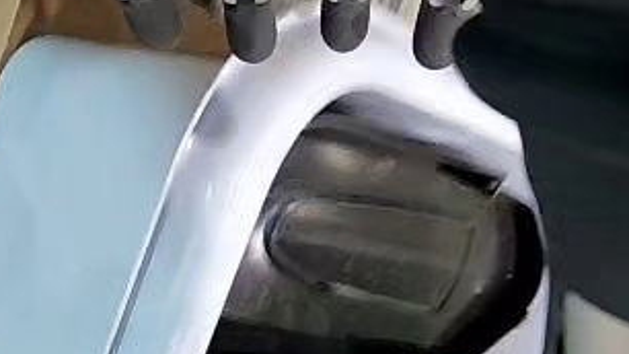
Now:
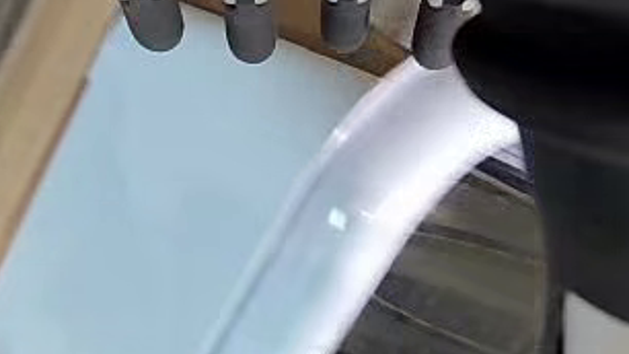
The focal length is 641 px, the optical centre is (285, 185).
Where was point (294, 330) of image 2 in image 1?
[203, 277]
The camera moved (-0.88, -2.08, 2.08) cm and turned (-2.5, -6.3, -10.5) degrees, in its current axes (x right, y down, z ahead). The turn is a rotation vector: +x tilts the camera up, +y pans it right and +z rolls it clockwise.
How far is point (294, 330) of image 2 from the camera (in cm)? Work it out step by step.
Match in image 1: (203, 277)
Lens distortion: small
With the camera's turn undone = (203, 277) rotated by (2.5, 6.3, 10.5) degrees = (261, 238)
Disparity in y = 238 - 330 = -92 px
Pixels from centre = 238 - 185 = 53 px
Depth = (focal length * move down - pixels from centre * move ahead) / disparity = (641 * (-2.08) - 53 * 2.08) / (-92) = (-1333.28 - 110.24) / (-92) = -1443.52 / (-92) = 15.7 cm
